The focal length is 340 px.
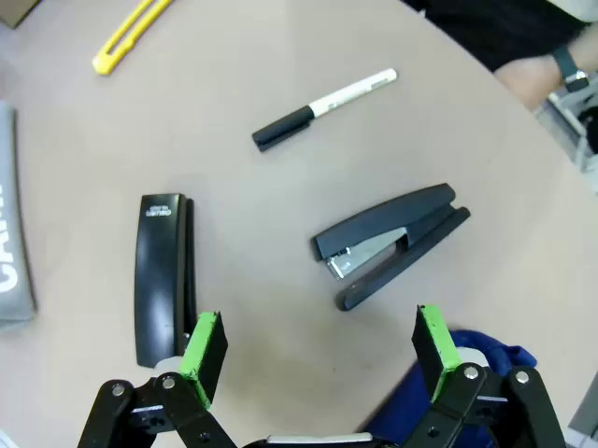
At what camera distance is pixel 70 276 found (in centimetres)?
22.5

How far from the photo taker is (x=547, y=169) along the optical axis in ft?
0.935

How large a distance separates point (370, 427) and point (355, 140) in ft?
0.759

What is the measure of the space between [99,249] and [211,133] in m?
0.125

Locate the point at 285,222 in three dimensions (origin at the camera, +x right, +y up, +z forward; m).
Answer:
(-0.010, 0.007, 0.249)

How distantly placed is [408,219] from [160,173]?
0.188 m

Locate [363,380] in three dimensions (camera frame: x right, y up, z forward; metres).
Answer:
(0.049, -0.115, 0.243)

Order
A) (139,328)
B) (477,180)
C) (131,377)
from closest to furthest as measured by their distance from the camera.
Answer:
1. (139,328)
2. (131,377)
3. (477,180)

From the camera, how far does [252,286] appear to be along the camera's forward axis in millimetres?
242

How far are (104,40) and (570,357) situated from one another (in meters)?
0.578

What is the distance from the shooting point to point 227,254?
0.242 metres

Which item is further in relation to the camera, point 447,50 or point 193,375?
point 447,50

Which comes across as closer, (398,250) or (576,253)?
(398,250)

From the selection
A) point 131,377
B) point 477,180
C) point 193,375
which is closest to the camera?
point 193,375

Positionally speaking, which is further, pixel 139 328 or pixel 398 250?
pixel 398 250

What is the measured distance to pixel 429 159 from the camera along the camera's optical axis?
26.8 centimetres

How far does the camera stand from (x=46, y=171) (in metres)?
0.229

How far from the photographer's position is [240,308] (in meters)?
0.239

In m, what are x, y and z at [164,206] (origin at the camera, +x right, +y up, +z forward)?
(-0.086, 0.016, 0.207)

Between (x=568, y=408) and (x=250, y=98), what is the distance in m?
0.471

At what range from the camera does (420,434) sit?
0.066 metres

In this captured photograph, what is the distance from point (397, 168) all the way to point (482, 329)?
159 millimetres

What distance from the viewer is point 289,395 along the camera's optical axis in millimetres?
236
